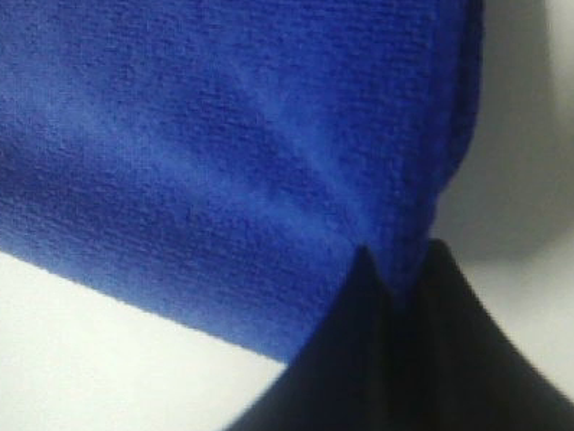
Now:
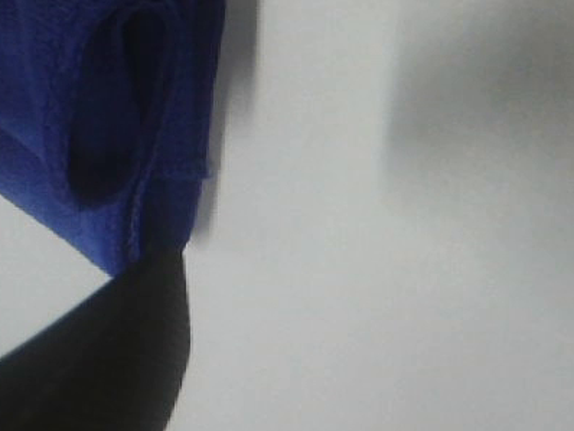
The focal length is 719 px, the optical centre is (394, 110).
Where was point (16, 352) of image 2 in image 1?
on the gripper
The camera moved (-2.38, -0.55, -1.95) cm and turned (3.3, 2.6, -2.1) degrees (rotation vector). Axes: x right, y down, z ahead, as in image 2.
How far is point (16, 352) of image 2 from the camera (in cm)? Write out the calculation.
In image 1: it moves with the camera, so can't triangulate
Estimated depth ~ 8.6 cm
